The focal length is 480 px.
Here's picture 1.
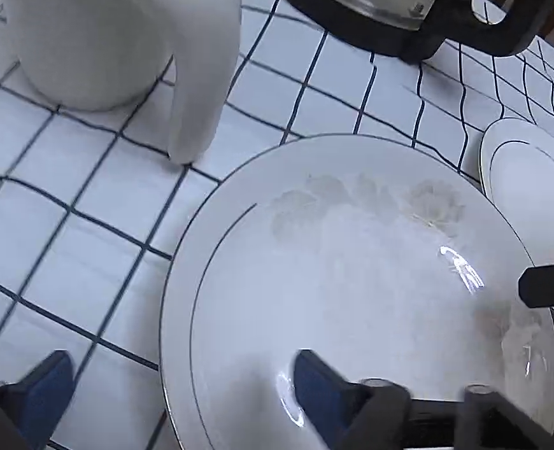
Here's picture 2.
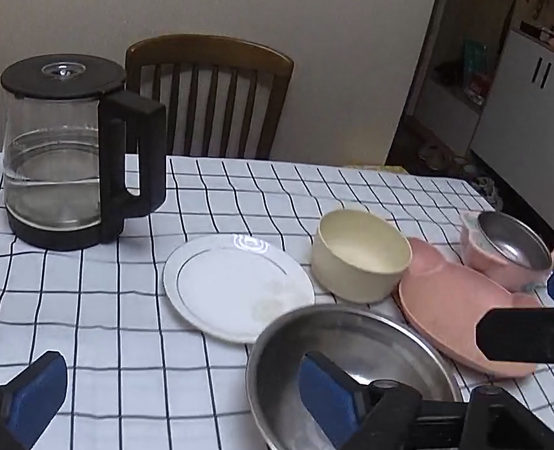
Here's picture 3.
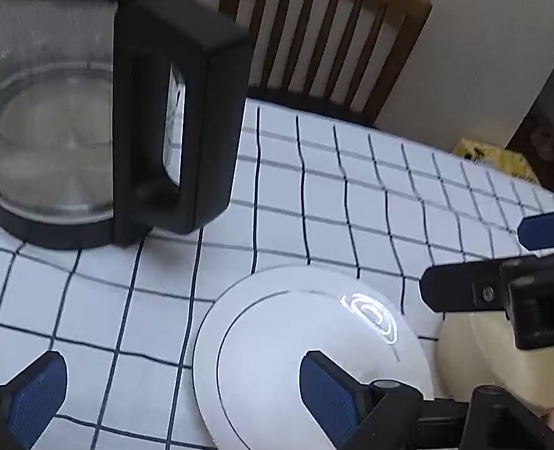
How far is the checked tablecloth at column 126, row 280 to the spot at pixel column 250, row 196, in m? 0.123m
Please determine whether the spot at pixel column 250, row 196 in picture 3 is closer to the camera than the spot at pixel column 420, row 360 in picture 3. no
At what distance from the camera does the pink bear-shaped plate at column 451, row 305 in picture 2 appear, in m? 0.545m
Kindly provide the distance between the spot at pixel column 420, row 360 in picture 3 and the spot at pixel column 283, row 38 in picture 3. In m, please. 0.884m
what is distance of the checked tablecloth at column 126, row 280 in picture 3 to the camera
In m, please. 0.286m
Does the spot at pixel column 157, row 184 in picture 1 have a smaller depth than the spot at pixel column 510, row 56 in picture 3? yes
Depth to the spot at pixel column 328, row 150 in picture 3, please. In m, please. 0.436m
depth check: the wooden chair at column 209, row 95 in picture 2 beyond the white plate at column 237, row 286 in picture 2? yes
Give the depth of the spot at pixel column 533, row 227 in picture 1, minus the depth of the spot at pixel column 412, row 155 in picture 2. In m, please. -2.577m
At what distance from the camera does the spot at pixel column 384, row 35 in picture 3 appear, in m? 1.028m
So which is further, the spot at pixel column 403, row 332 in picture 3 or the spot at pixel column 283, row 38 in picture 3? the spot at pixel column 283, row 38 in picture 3
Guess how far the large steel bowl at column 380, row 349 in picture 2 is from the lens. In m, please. 0.426m
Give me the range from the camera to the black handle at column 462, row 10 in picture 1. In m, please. 0.272m
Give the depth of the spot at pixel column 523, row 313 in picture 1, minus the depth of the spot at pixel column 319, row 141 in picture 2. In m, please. -1.265m
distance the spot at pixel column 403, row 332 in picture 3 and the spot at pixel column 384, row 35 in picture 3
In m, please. 0.884m
